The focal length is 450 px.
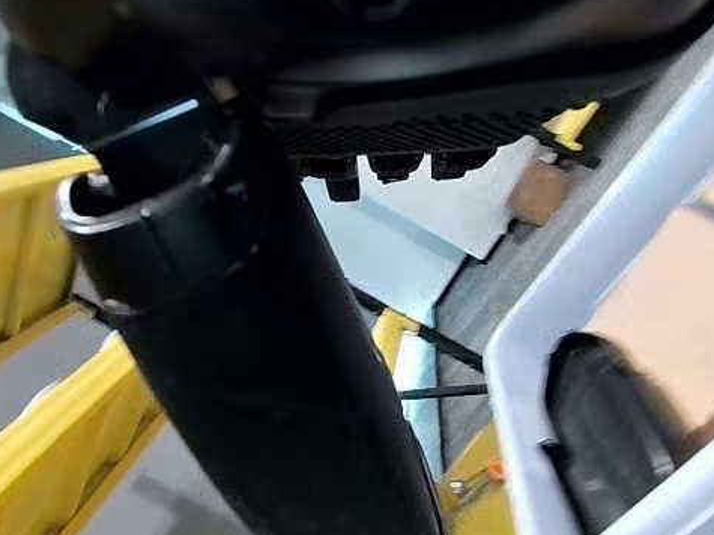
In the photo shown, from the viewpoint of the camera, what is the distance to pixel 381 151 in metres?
0.081

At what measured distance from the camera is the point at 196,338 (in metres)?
0.061

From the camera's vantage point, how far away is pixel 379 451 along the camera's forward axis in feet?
0.252

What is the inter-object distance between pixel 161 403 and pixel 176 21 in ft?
0.173

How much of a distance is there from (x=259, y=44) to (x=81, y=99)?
2.4 centimetres

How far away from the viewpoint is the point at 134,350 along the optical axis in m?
0.064

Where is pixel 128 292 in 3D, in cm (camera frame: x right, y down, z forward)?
(-3.0, 0.3, 5.8)

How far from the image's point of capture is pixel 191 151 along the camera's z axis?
5.8 cm

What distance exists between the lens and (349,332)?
71 millimetres

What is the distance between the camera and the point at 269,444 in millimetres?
70

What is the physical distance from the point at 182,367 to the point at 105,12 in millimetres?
44

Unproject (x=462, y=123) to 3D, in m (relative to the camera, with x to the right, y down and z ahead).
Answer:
(0.016, -0.022, 0.071)

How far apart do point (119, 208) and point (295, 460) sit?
46 millimetres

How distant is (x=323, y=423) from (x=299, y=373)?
0.010 metres

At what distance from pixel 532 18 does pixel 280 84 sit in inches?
1.20

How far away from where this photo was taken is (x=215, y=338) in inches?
2.43

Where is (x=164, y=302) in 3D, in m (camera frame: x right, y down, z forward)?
(-0.025, 0.004, 0.058)

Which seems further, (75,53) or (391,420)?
(391,420)

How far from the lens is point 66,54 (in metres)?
0.052

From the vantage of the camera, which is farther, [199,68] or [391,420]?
[391,420]

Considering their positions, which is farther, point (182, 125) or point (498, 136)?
point (498, 136)
